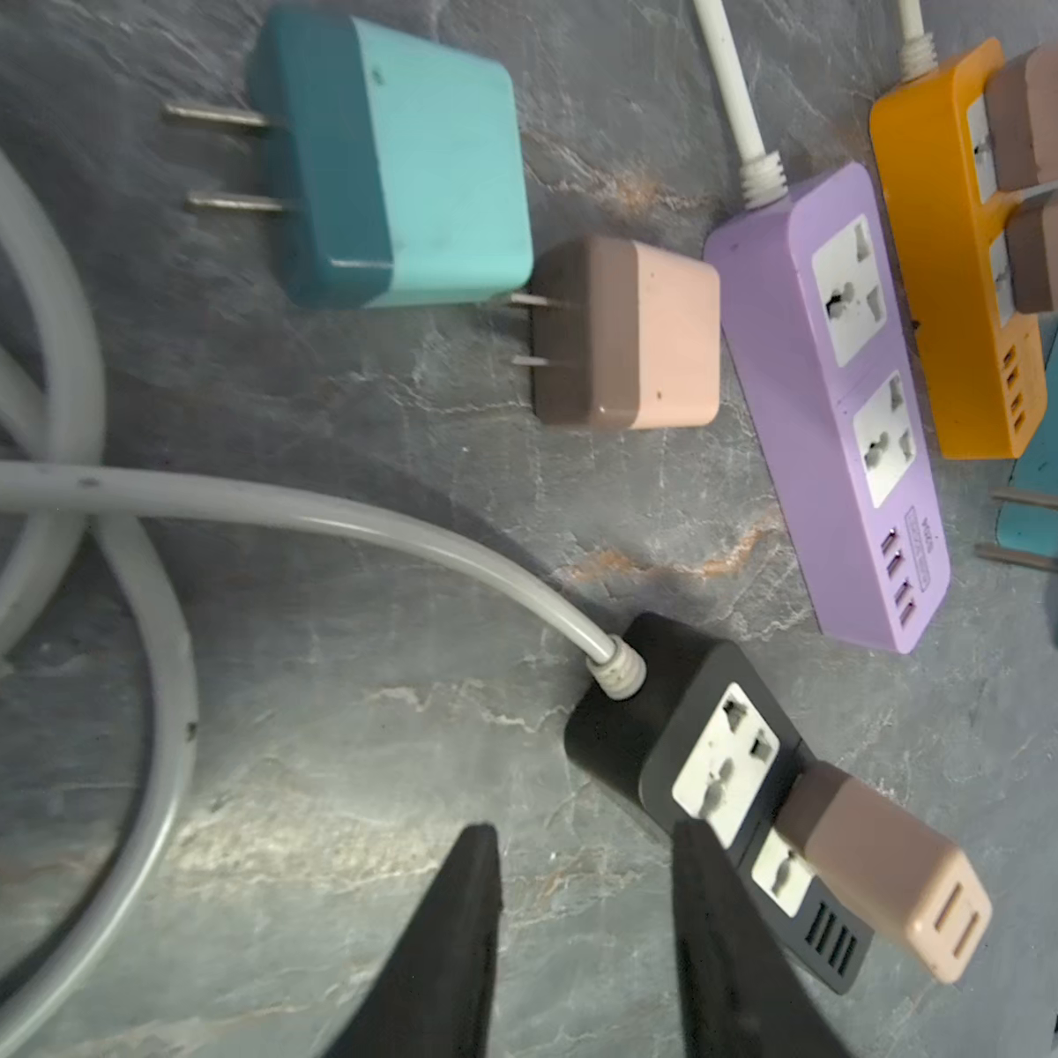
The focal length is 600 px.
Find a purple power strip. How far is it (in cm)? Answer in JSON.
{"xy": [873, 548], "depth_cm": 20.4}
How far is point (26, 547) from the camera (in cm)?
9.2
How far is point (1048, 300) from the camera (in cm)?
25.0
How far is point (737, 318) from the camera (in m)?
0.190
